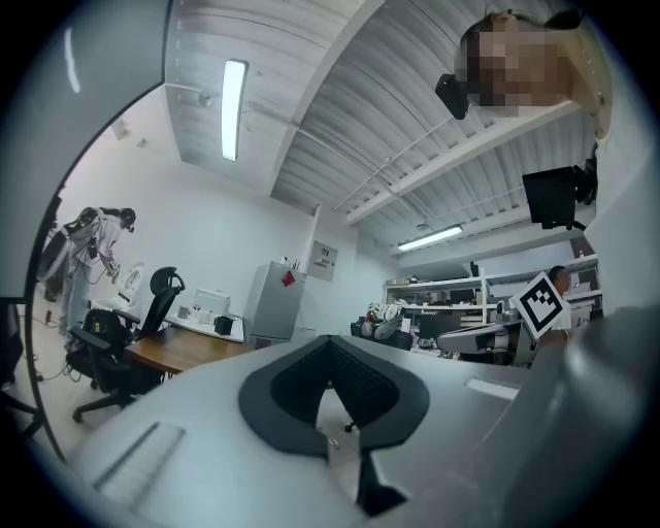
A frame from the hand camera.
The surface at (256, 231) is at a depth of 89.9 in.
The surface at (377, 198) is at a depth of 90.1 in.
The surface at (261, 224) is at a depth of 92.3 in.
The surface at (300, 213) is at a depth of 108.4 in.
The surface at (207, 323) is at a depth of 41.6 in.
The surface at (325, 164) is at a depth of 78.3 in.
